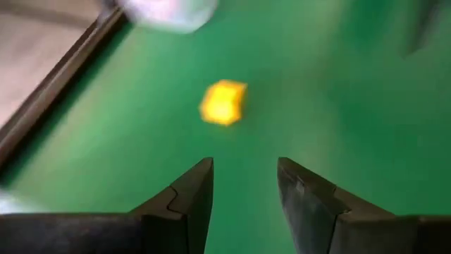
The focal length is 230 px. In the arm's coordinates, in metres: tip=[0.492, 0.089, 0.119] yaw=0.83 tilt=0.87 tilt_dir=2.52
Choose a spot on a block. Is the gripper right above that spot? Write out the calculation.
Block: at (223, 102)
Going straight down, the gripper lands at: (256, 211)
Gap right in the image ≈ -0.027 m
Gap up in the image ≈ 0.102 m
Image right, in the arm's axes = (cos(yaw), sin(yaw)) = (cos(0.83), sin(0.83)) = (0.675, 0.738)
Image up, in the arm's axes = (-sin(yaw), cos(yaw)) = (-0.738, 0.675)
Move = gap right × image right + gap up × image up = -0.027 × (0.675, 0.738) + 0.102 × (-0.738, 0.675) = (-0.094, 0.049) m
Target = tip + move = (0.492, 0.089) + (-0.094, 0.049) = (0.398, 0.138) m
Length of the move = √((-0.094)² + 0.049²) = 0.106 m
Lined up (within 0.02 m)? 0.106 ≥ 0.02, so no
